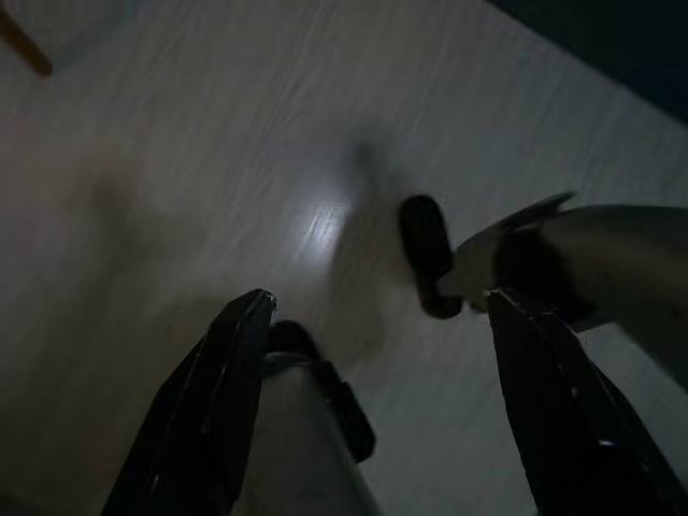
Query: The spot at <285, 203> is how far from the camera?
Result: Estimated at 594mm.
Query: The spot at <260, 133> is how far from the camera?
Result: Estimated at 582mm.
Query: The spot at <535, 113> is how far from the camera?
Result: Estimated at 646mm.
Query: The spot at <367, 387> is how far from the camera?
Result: Estimated at 631mm.
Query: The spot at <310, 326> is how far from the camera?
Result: Estimated at 610mm.
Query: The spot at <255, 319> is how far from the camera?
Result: Estimated at 94mm.
